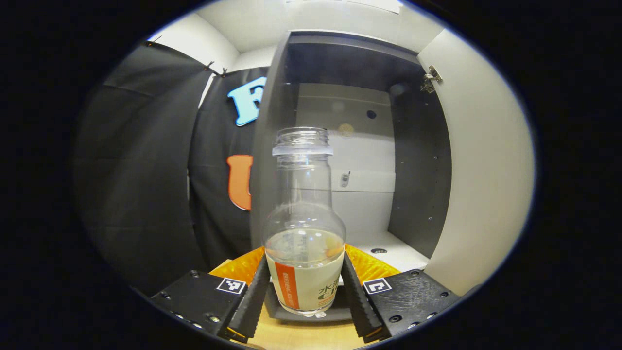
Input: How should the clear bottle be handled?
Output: Keep upright; it has no cap.
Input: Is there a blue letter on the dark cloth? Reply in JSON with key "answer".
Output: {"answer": "yes"}
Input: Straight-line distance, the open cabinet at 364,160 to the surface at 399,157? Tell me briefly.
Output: Close to 4.6 inches.
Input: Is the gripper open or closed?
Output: The gripper is partly open, with its jaws on either side of a bottle.
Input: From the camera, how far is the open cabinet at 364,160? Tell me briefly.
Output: Looks like 18.2 inches.
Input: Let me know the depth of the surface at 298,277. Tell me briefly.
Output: Approximately 3.3 inches.
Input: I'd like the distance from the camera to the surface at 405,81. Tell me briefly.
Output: 13.0 inches or so.
